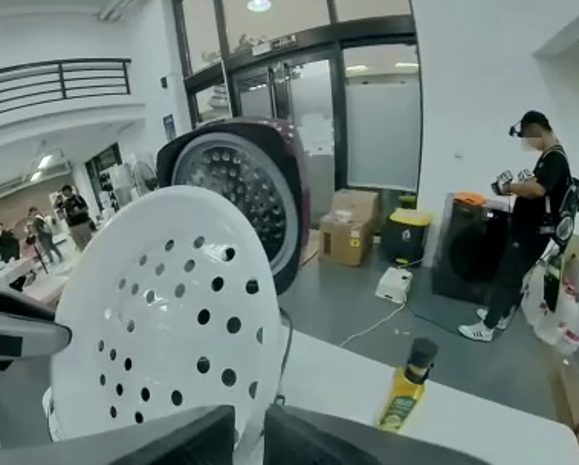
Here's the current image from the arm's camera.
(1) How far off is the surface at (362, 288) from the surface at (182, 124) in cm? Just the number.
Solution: 379.0
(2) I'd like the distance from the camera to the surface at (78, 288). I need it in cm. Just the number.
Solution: 16.1
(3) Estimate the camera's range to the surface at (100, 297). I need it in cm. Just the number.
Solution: 17.0
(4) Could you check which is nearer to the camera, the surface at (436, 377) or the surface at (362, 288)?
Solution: surface at (436, 377)
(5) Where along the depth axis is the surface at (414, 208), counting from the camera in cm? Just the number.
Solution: 279.8
